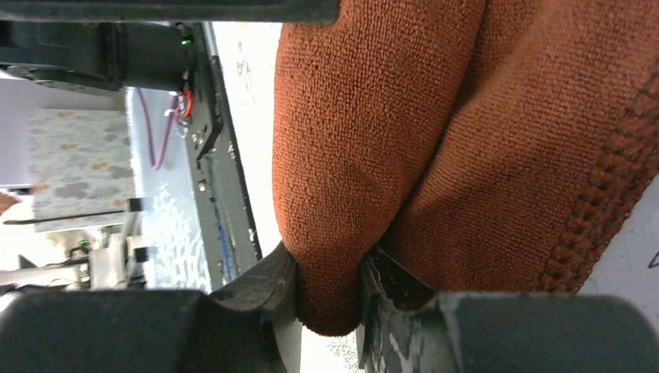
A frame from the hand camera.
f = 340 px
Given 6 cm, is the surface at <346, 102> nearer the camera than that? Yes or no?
No

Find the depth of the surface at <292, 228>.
Approx. 10.7 cm

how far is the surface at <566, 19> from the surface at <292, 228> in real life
Approx. 9.4 cm

